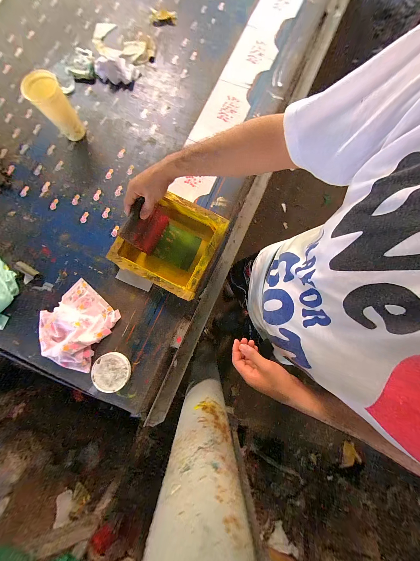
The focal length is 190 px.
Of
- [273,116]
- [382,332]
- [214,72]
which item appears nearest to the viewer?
[382,332]

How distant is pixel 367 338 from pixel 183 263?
43.9 centimetres

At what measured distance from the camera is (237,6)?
72.3 cm

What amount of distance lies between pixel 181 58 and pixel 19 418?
2443 mm

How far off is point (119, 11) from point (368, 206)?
1148 mm

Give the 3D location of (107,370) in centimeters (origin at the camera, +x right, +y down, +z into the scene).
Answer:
(-25.9, 22.8, 48.9)

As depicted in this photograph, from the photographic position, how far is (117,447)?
149.5 cm

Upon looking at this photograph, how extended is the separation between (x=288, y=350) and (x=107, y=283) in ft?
1.581

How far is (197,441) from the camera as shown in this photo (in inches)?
11.81

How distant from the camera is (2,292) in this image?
1.700ft

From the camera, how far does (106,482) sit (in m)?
1.277

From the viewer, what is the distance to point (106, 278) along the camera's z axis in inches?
21.22

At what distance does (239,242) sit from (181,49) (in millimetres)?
719

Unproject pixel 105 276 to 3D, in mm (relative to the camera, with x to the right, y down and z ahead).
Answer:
(-294, -12, 540)

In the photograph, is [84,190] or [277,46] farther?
[277,46]

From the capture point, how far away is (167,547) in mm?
170

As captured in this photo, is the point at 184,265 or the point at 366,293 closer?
the point at 366,293

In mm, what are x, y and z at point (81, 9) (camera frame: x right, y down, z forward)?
(-477, -1007, 718)

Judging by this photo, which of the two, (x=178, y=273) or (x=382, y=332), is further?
(x=178, y=273)

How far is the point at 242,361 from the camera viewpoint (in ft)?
1.314

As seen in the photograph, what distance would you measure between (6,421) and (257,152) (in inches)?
92.87

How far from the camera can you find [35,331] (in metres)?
0.533

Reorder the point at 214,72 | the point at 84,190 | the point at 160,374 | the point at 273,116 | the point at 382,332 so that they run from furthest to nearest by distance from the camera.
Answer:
the point at 214,72, the point at 84,190, the point at 160,374, the point at 273,116, the point at 382,332
